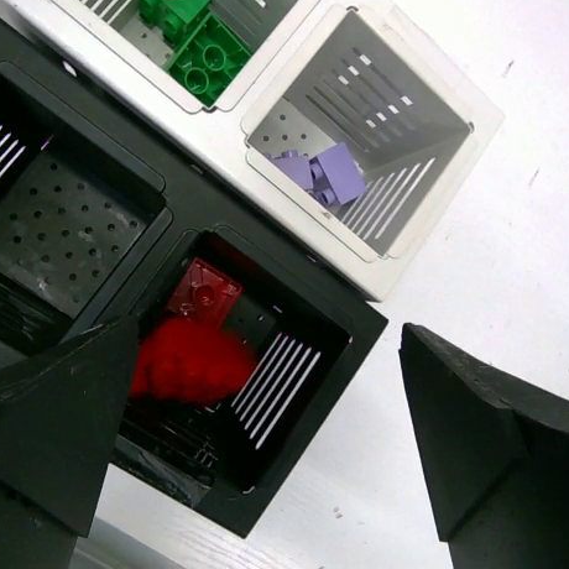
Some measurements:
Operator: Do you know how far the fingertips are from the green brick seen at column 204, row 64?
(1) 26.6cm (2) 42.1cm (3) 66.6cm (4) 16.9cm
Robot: (4)
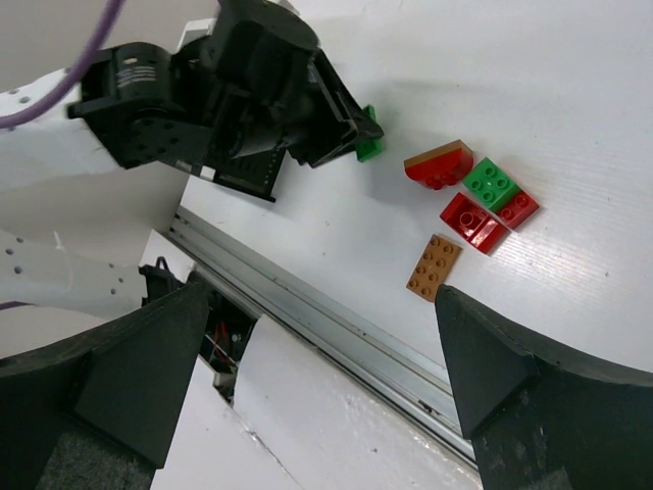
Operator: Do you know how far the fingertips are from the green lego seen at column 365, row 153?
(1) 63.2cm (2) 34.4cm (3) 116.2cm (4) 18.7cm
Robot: (2)
